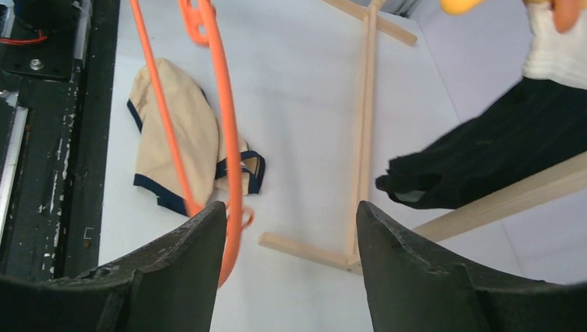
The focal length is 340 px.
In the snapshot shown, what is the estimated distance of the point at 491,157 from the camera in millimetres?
291

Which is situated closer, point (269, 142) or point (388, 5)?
point (269, 142)

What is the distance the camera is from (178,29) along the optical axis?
1.838 ft

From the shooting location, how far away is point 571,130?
0.24m

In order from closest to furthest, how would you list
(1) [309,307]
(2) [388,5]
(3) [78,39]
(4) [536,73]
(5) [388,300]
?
(5) [388,300]
(4) [536,73]
(1) [309,307]
(3) [78,39]
(2) [388,5]

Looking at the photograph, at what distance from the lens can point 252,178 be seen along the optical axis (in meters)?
0.47

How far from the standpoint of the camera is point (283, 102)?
576 millimetres

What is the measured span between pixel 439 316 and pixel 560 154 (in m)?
0.26

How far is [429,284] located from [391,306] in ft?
0.10

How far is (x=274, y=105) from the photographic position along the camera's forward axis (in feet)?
1.85

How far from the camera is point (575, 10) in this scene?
8.40 inches

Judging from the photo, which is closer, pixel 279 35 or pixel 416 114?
pixel 279 35

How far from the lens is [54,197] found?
37.6 centimetres

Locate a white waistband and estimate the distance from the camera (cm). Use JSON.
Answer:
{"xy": [565, 55], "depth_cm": 22.8}

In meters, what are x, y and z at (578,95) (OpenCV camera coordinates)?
(0.205, -0.050, 0.237)

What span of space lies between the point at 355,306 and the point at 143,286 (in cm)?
44.3

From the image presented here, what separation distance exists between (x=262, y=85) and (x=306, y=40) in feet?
0.57

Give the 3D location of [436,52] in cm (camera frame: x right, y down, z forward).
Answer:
(36.4, -28.8, 84.5)
